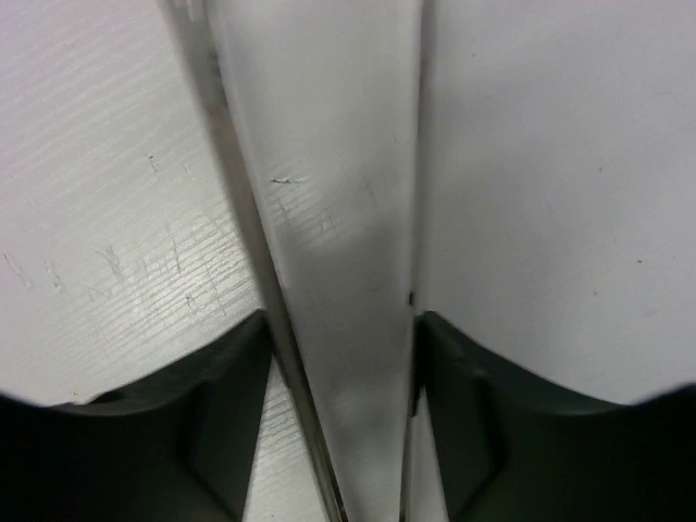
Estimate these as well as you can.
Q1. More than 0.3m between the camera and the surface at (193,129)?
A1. no

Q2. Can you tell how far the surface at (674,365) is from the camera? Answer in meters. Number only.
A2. 0.155

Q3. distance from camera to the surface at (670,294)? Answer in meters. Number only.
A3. 0.152

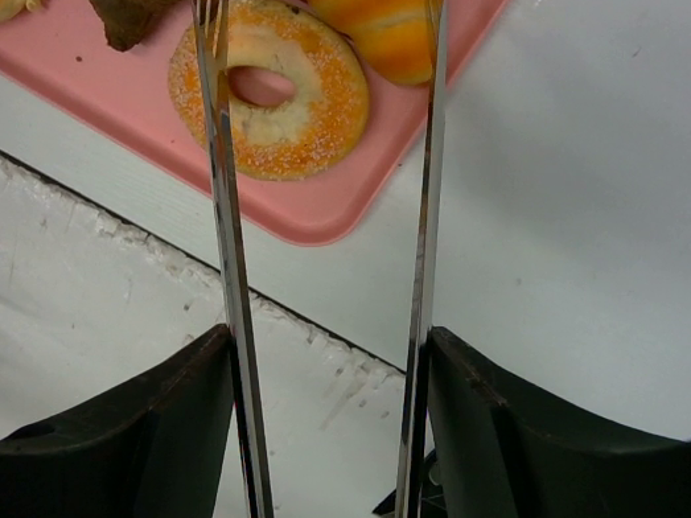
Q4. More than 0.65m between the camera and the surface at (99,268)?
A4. no

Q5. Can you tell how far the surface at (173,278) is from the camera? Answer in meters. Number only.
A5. 0.335

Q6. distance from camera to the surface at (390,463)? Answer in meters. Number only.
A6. 0.387

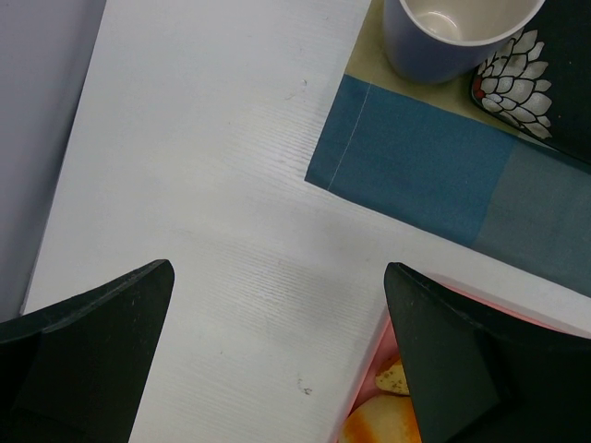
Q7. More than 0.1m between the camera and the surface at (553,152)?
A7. yes

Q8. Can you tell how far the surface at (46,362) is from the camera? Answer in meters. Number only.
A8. 0.074

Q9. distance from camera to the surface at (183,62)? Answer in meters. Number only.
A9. 0.314

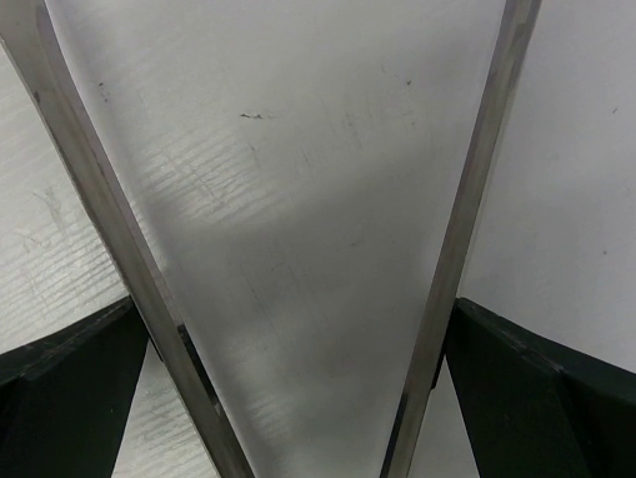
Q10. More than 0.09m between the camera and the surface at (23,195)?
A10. yes

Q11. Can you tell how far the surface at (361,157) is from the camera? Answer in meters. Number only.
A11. 0.149

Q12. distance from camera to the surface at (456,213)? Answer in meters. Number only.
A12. 0.153

